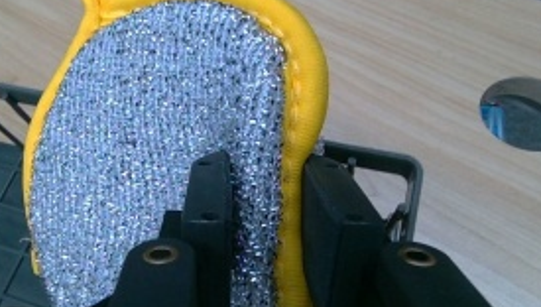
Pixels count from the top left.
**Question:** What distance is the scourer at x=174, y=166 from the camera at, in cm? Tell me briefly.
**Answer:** The scourer at x=174, y=166 sits about 10.7 cm away.

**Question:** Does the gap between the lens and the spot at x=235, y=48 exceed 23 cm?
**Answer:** No.

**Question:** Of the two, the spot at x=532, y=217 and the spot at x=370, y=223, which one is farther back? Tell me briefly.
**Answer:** The spot at x=532, y=217 is farther.

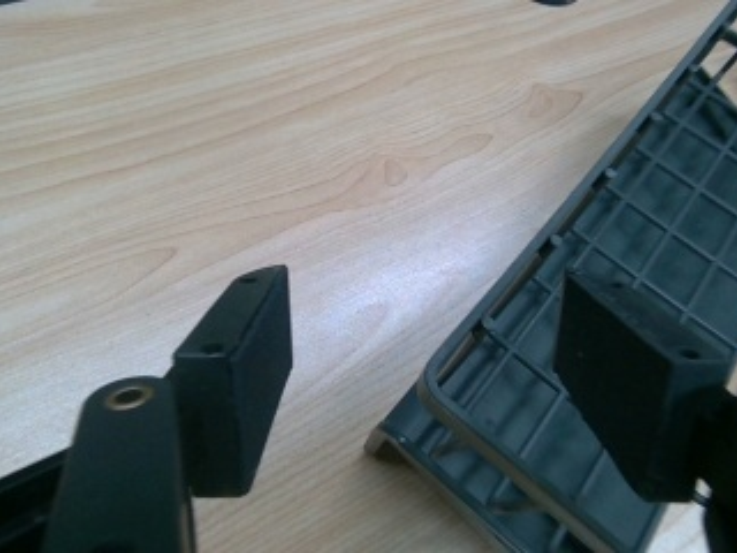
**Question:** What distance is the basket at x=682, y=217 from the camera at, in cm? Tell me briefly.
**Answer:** The basket at x=682, y=217 sits about 23.1 cm away.

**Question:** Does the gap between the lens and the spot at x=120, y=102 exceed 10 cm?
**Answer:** Yes.

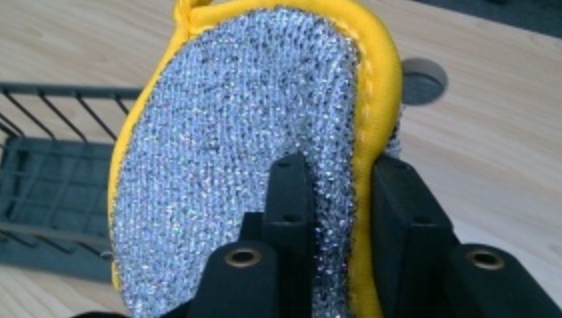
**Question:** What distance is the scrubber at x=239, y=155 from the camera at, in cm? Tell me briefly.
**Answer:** The scrubber at x=239, y=155 sits about 11.1 cm away.

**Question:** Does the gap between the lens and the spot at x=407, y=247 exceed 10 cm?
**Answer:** No.

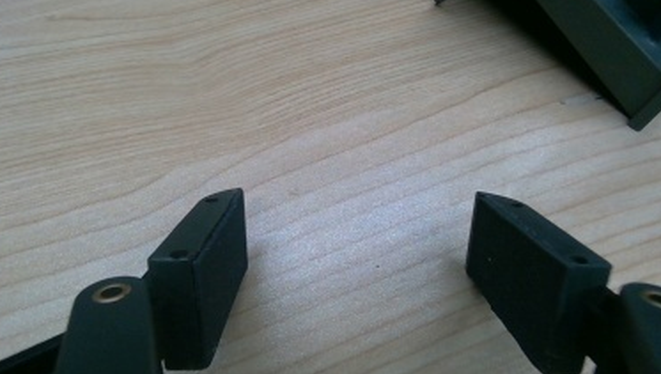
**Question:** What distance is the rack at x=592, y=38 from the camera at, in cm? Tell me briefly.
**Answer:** The rack at x=592, y=38 sits about 13.5 cm away.

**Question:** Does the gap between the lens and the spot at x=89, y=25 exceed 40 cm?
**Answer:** No.

